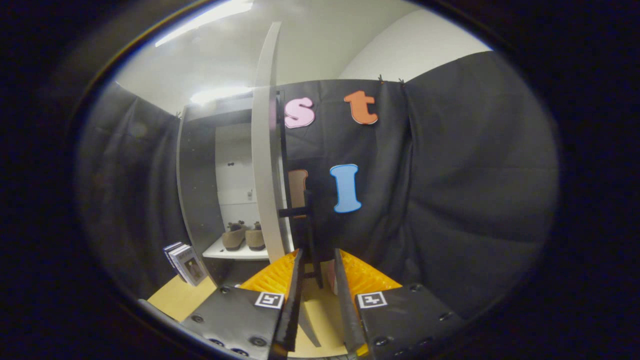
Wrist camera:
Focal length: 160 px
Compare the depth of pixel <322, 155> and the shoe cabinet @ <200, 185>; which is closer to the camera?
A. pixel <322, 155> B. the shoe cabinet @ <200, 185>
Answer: B
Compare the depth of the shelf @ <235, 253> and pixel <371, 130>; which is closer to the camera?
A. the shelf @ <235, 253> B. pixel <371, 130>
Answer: A
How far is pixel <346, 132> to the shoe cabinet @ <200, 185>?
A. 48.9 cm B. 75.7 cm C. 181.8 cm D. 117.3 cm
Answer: B
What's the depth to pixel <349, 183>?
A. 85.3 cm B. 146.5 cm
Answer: A
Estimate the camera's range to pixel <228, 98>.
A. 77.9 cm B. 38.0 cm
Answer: B
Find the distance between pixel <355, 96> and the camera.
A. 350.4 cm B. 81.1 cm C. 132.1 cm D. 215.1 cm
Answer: B
